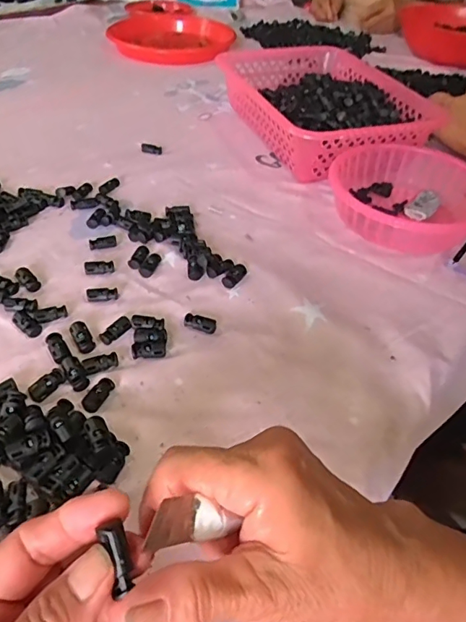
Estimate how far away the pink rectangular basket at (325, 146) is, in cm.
69.9
